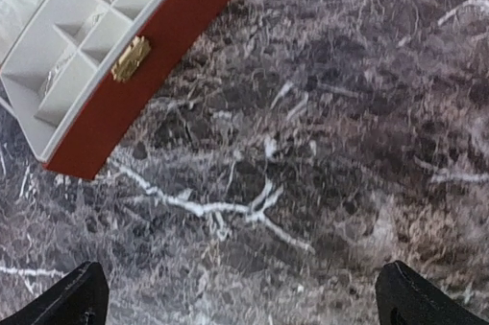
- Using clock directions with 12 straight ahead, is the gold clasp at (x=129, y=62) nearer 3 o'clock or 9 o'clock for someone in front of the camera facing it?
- 3 o'clock
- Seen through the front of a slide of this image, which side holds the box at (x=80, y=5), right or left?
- Left
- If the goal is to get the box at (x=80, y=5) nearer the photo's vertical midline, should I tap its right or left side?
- Left
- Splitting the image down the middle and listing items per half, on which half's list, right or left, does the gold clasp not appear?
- Right
